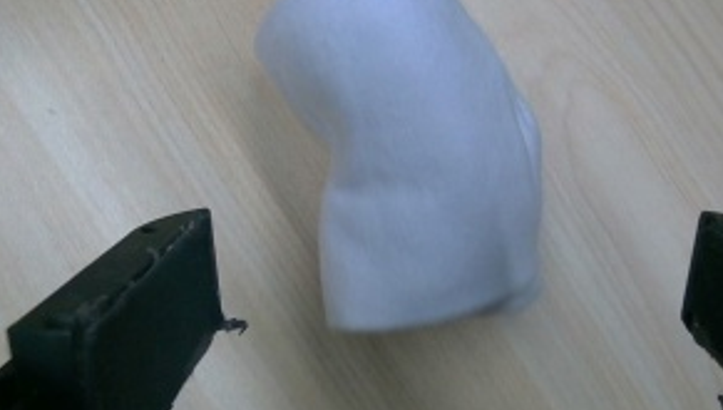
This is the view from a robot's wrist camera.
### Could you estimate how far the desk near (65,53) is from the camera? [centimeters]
Close to 15.9 centimeters.

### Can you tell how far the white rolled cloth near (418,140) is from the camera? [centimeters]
The white rolled cloth near (418,140) sits about 11.7 centimeters away.

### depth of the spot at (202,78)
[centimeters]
Its depth is about 16.3 centimeters.

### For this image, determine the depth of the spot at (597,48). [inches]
Approximately 7.0 inches.

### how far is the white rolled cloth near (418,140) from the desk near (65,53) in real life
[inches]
Somewhere around 4.3 inches.

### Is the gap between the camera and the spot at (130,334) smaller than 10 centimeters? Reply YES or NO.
YES

